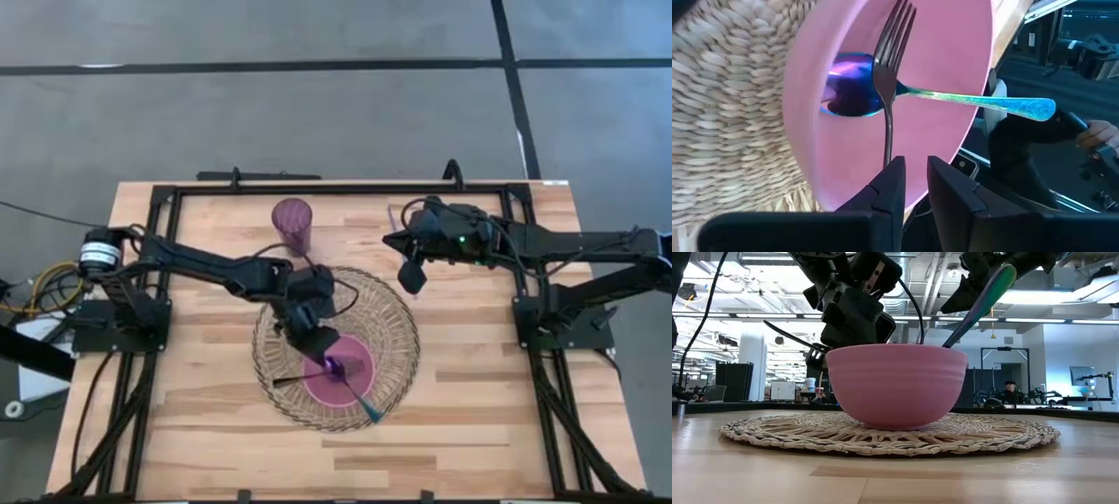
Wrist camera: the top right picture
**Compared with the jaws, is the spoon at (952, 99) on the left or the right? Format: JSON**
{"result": "right"}

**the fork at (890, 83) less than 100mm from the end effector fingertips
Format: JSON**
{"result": true}

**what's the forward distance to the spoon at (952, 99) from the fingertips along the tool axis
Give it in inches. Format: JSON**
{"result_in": 2.9}

